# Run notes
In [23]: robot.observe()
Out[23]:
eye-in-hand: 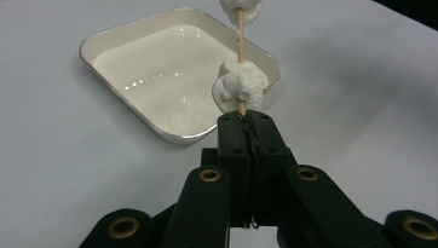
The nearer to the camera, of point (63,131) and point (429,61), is point (63,131).
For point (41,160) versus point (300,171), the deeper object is point (41,160).
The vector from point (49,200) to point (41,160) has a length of 3.2 cm.
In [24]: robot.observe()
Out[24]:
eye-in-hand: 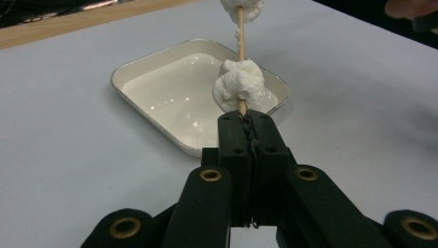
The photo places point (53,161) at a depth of 21.4 cm.
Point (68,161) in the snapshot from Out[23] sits 18.4 cm from the camera.
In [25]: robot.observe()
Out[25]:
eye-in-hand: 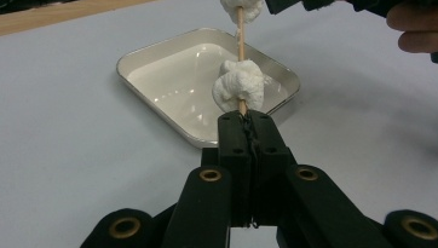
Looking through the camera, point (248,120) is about 10.5 cm away.
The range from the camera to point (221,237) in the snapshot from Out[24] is 5.2 cm.
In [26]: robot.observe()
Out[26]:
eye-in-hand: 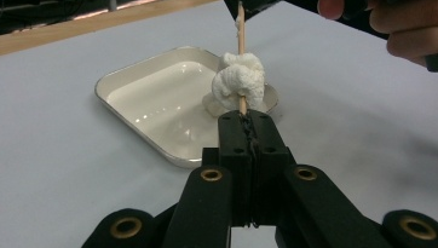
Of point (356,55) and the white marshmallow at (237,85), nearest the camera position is the white marshmallow at (237,85).
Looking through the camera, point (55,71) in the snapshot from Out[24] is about 29.5 cm away.
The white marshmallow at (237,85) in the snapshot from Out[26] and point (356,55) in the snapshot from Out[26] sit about 38.4 cm from each other.
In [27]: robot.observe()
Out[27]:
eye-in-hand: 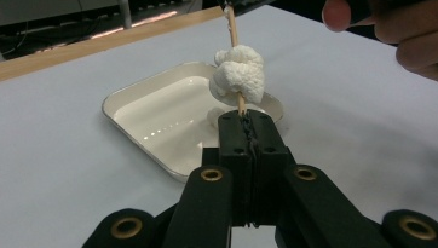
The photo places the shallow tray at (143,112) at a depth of 28.7 cm.
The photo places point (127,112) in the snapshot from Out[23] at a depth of 22.1 cm.
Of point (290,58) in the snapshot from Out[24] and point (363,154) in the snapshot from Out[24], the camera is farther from point (290,58) in the snapshot from Out[24].
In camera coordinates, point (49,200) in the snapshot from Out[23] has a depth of 16.5 cm.
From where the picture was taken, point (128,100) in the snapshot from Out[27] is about 29.6 cm away.
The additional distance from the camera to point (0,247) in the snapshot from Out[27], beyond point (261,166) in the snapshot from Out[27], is 9.8 cm.
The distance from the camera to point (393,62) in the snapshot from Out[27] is 43.0 cm.
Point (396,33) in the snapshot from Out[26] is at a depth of 16.0 cm.
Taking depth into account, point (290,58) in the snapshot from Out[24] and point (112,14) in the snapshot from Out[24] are 30.2 cm apart.
